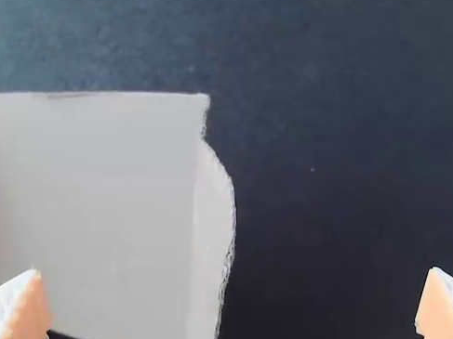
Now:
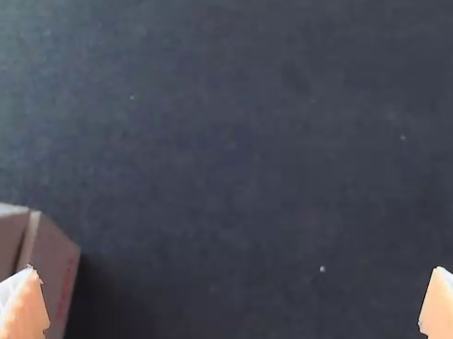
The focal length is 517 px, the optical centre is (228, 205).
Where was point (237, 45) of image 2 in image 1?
[433, 99]
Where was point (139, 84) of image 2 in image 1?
[319, 149]
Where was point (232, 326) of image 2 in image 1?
out of view
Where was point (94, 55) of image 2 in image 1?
[258, 104]
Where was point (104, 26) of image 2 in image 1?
[266, 63]
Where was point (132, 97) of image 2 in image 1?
[312, 169]
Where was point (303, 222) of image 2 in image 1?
out of view
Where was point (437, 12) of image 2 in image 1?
out of view
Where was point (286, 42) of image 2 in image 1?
out of view
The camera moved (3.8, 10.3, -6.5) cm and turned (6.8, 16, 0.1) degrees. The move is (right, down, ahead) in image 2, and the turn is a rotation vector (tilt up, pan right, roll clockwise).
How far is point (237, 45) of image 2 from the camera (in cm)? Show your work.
Match in image 1: (433, 99)
Lens distortion: too large to triangulate
Depth by eye ≈ 41.6 cm
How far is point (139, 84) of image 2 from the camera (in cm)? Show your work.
Match in image 1: (319, 149)
Lens distortion: too large to triangulate
Depth by eye ≈ 40.3 cm
